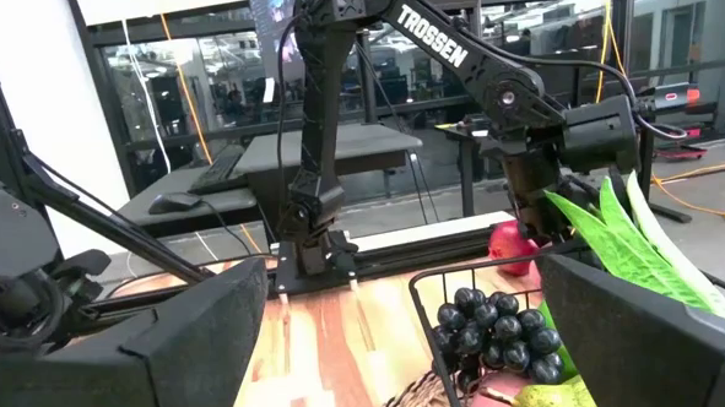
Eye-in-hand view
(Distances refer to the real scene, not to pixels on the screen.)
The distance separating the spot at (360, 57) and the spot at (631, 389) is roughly 54.2 in.
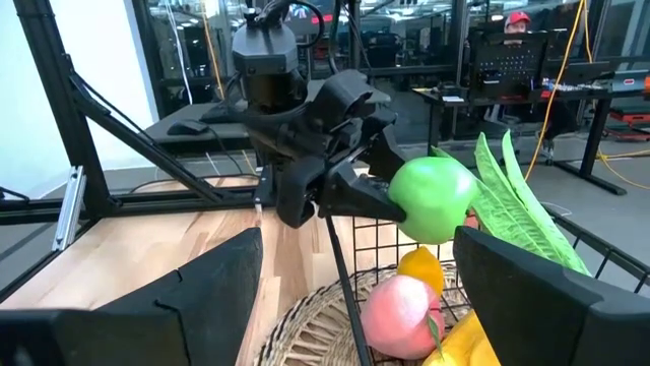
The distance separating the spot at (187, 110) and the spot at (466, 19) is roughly 120.6 in.
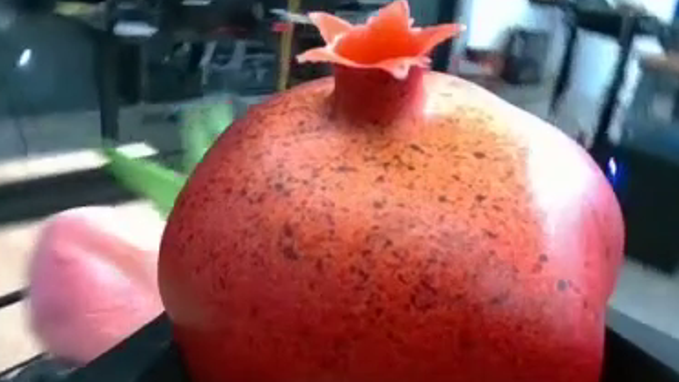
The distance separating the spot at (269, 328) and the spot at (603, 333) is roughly 1.9 in.
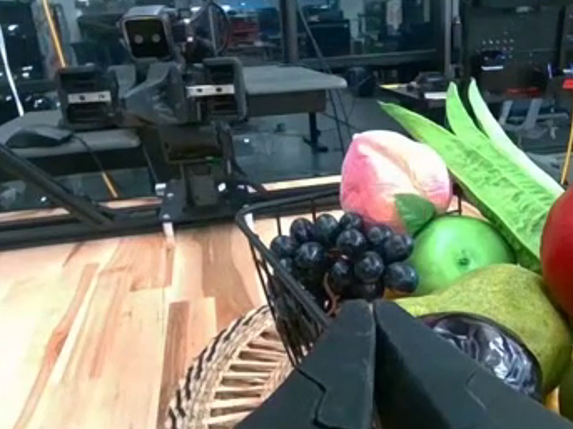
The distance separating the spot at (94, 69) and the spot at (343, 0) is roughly 129.1 in.
